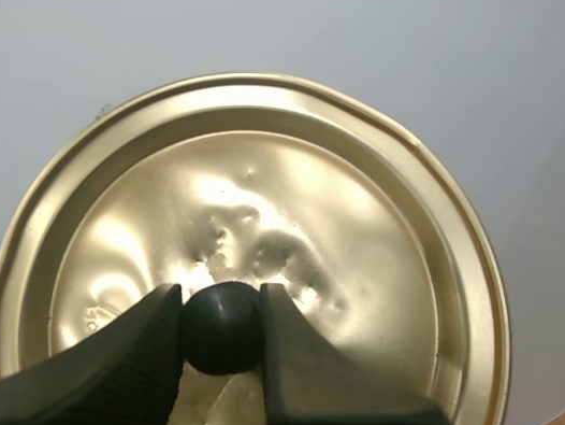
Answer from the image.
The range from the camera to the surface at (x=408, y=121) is 14.7 inches.
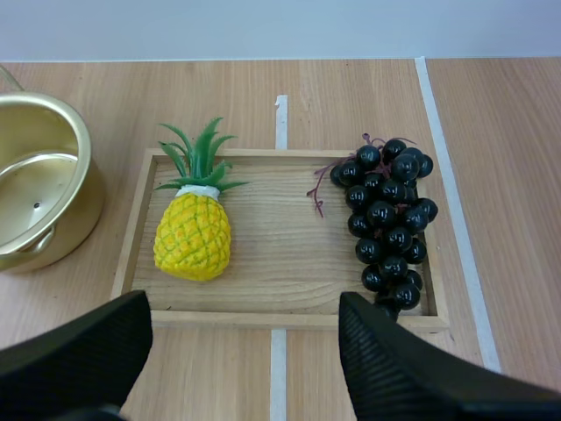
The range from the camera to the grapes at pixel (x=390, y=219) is 9.9 inches.
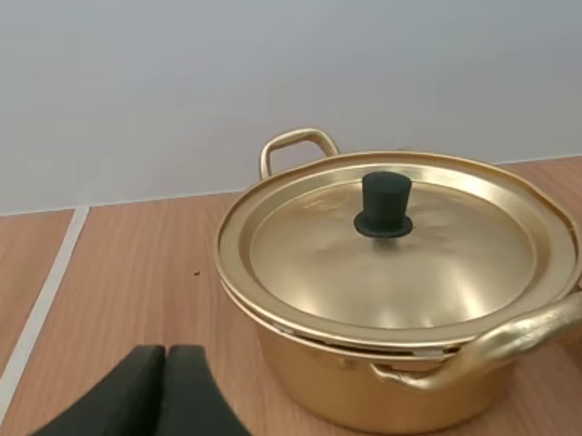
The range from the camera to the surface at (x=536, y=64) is 18.3 inches.
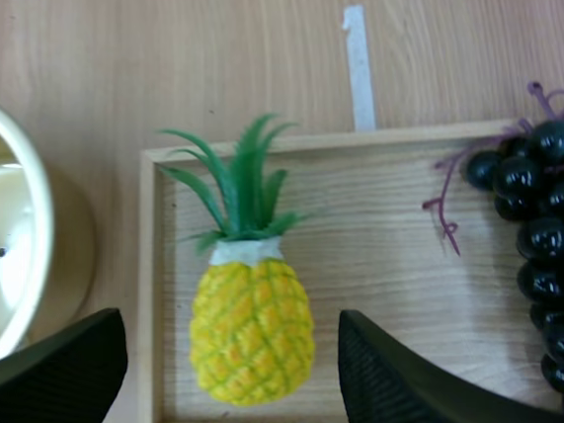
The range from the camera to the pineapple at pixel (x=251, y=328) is 6.0 inches.
